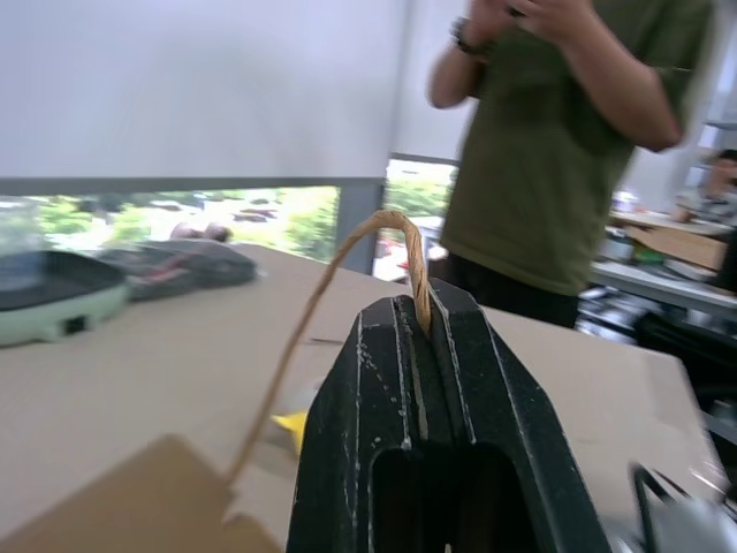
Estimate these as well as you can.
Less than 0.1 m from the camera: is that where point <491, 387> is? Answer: yes
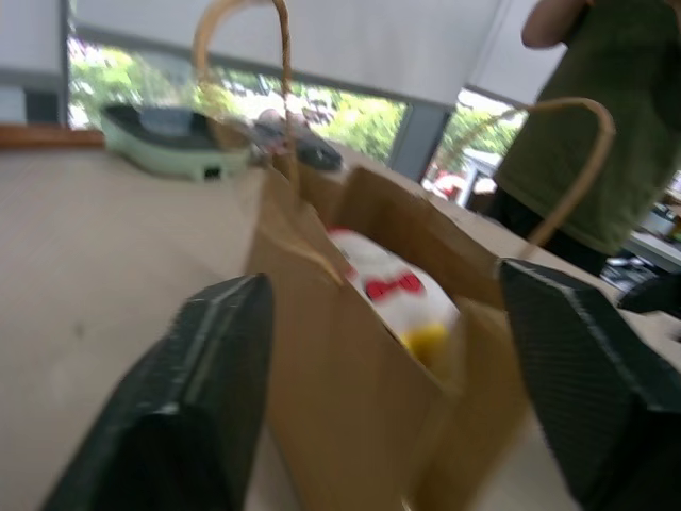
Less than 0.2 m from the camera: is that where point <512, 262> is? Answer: yes
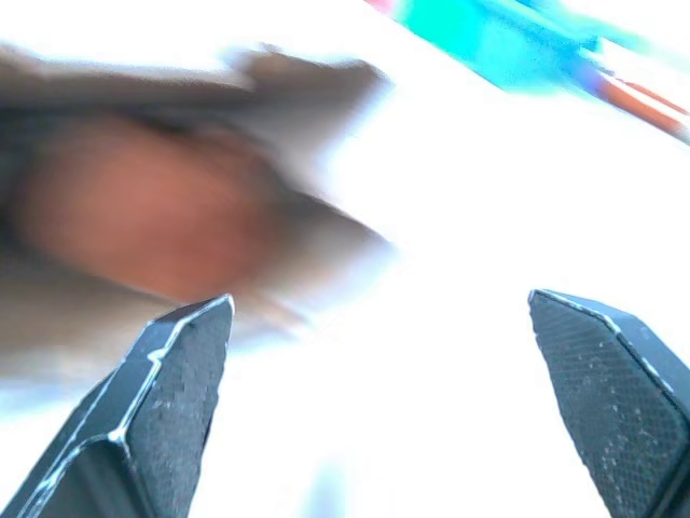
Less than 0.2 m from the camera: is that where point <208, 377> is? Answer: yes
